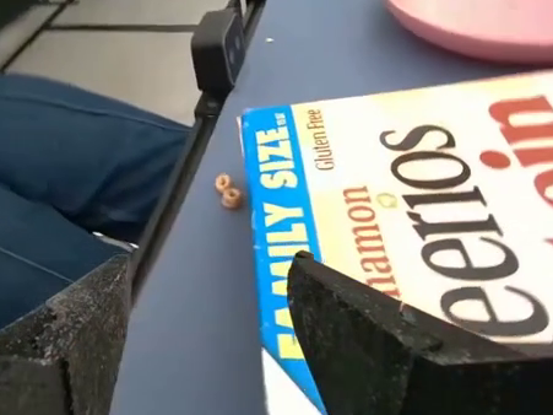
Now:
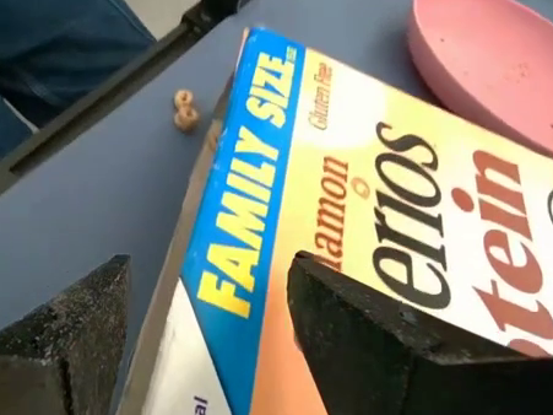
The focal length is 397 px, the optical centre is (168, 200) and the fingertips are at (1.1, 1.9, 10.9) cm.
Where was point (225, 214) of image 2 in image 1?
[277, 282]
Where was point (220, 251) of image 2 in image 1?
[286, 314]
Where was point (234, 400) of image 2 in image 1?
out of view
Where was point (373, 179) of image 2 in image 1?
[395, 187]
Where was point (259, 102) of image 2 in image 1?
[270, 175]
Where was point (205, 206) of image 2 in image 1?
[260, 282]
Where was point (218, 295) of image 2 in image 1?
[297, 349]
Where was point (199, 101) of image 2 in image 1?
[235, 180]
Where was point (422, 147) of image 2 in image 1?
[432, 132]
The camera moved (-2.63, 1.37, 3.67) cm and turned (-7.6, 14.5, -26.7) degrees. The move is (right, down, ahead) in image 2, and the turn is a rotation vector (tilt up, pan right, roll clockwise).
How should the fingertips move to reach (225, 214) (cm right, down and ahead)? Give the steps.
Same point in image 1: (277, 282)
Lens distortion: small
With the camera's turn undone = (277, 282) rotated by (7.6, -14.5, 26.7) degrees = (142, 244)
Shift in x = 142 - 225 = -83 px
Pixels from centre = 142 - 168 = -26 px
Depth = (focal length * move right - pixels from centre * move ahead) / shift = (397 * (-2.63) - (-26) * 3.67) / (-83) = (-1044.11 - (-95.42)) / (-83) = -948.69 / (-83) = 11.4 cm
Right of the camera = (x - centre x) * depth / focal length = (225 - 168) * 11.4 / 397 = 1.6 cm
Down from the camera = (y - centre y) * depth / focal length = (214 - 200) * 11.4 / 397 = 0.4 cm
From the fingertips = (right, down, depth) - fingertips = (1.6, 0.4, 11.4) - (1.1, 1.9, 10.9) = (0.5, -1.5, 0.5) cm
Between the fingers? maybe
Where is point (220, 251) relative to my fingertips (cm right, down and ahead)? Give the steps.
Same point in image 1: (286, 314)
Lens distortion: small
With the camera's turn undone = (286, 314) rotated by (7.6, -14.5, 26.7) degrees = (136, 274)
Shift in x = 136 - 220 = -84 px
Pixels from centre = 136 - 168 = -32 px
Depth = (focal length * move right - pixels from centre * move ahead) / shift = (397 * (-2.63) - (-32) * 3.67) / (-84) = (-1044.11 - (-117.44)) / (-84) = -926.67 / (-84) = 11.0 cm
Right of the camera = (x - centre x) * depth / focal length = (220 - 168) * 11.0 / 397 = 1.4 cm
Down from the camera = (y - centre y) * depth / focal length = (251 - 200) * 11.0 / 397 = 1.4 cm
From the fingertips = (right, down, depth) - fingertips = (1.4, 1.4, 11.0) - (1.1, 1.9, 10.9) = (0.3, -0.5, 0.1) cm
Between the fingers? yes
